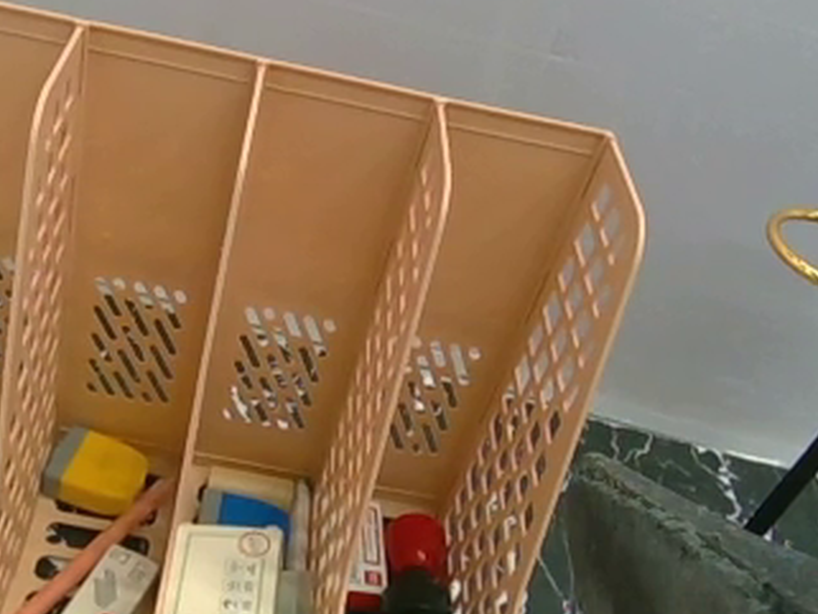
Q1. Sideways distance, fingertips to the organiser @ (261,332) in centimeters? Roughly is fine. Return JSON. Use signs: + is right.
A1. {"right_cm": -1}

Q2. How far ahead, along the approach direction, is the organiser from the gripper fingers in centimeters? Roughly is fine. Return JSON.
A2. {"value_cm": 27}

